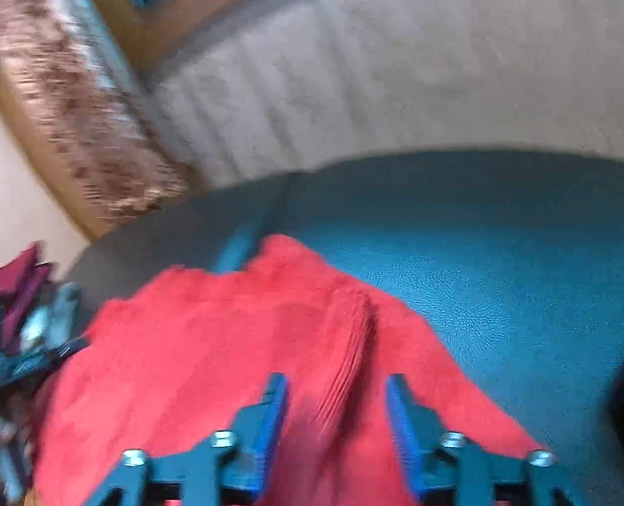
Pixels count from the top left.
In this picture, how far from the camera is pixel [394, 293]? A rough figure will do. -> Around 0.20 m.
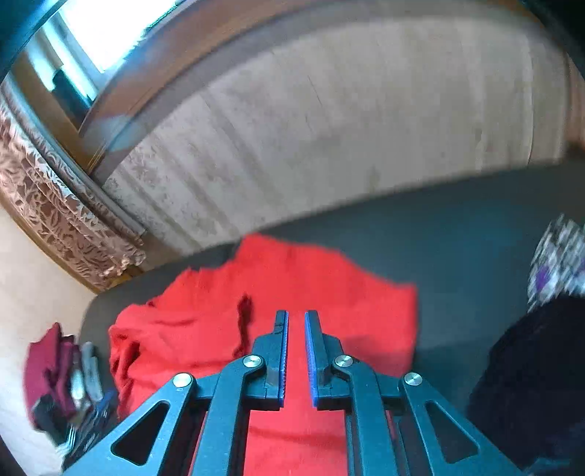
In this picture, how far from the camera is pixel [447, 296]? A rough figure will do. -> Around 0.20 m.
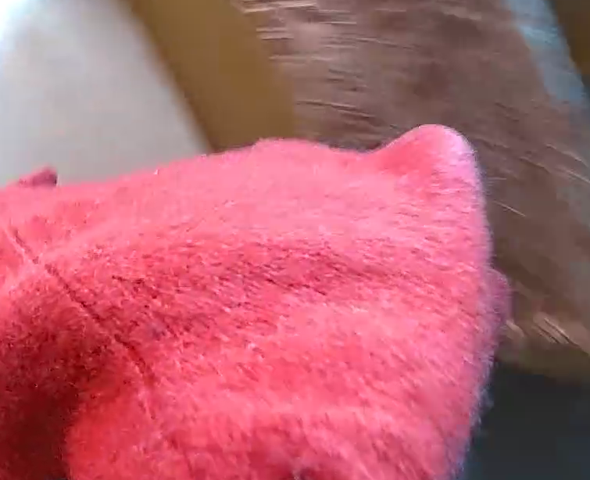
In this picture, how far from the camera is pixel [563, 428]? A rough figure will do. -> Around 0.43 m.
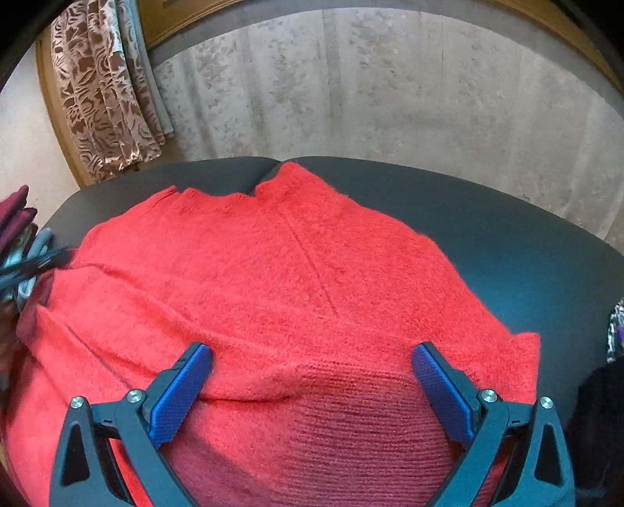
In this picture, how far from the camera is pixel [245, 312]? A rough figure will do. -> Around 0.12 m.
